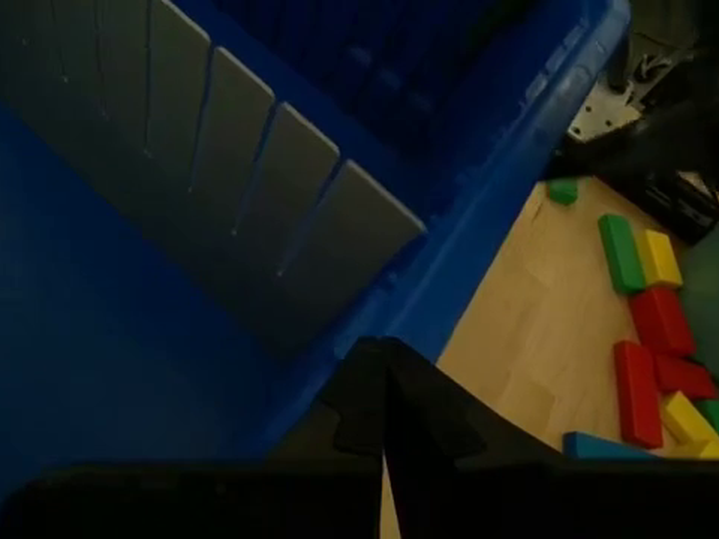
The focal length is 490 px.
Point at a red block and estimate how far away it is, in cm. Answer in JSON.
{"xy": [638, 399], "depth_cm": 41.4}
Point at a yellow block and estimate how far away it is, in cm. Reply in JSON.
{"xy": [655, 249], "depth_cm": 49.3}
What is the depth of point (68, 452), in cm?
26.3
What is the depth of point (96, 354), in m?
0.29
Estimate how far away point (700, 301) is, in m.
0.45
